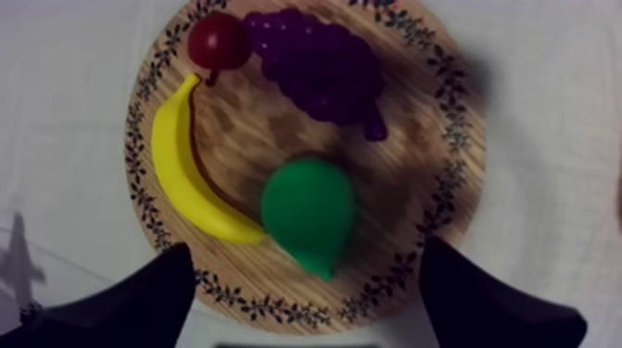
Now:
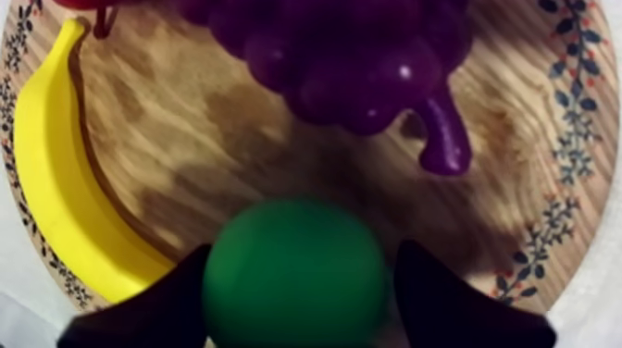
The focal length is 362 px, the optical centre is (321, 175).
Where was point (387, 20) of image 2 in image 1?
[342, 75]
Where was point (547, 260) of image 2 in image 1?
[453, 199]
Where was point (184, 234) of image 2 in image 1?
[249, 195]
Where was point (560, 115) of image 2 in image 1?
[444, 115]
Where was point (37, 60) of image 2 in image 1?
[165, 96]
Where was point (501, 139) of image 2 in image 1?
[413, 131]
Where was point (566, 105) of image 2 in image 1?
[447, 110]
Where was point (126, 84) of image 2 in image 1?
[223, 112]
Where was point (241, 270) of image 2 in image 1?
[285, 181]
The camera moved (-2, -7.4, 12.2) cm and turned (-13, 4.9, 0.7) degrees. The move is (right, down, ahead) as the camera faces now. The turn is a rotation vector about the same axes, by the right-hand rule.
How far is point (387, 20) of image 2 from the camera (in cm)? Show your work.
Same point in image 1: (342, 75)
Lens distortion: too large to triangulate
Depth ≈ 7.0 cm
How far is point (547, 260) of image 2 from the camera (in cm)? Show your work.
Same point in image 1: (453, 199)
Lens distortion: too large to triangulate
Depth ≈ 12.1 cm
